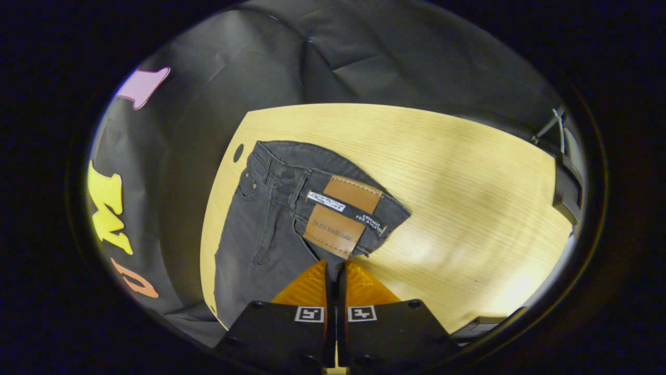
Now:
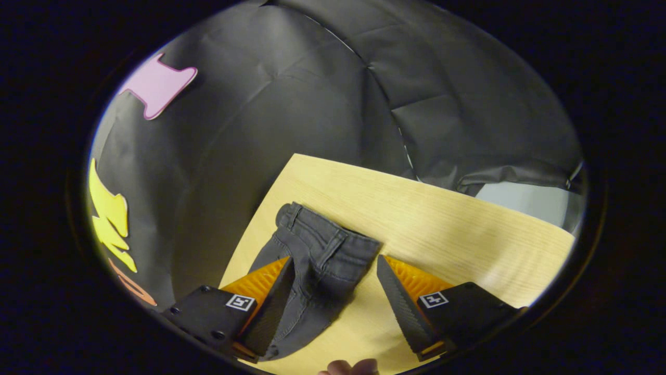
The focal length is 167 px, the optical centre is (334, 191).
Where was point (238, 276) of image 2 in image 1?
[212, 216]
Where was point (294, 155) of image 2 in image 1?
[248, 113]
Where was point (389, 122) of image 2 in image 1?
[331, 80]
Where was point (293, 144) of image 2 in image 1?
[246, 107]
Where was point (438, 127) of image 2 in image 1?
[377, 82]
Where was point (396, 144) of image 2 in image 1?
[339, 99]
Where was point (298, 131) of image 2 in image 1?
[249, 96]
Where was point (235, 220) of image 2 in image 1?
[207, 171]
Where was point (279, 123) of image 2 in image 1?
[234, 92]
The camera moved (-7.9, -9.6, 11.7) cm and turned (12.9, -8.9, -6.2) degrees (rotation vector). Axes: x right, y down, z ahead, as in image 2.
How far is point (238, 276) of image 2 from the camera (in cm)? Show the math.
Same point in image 1: (212, 216)
Lens distortion: too large to triangulate
Depth: about 31.8 cm
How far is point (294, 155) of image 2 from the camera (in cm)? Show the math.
Same point in image 1: (248, 113)
Lens distortion: too large to triangulate
Depth: about 43.5 cm
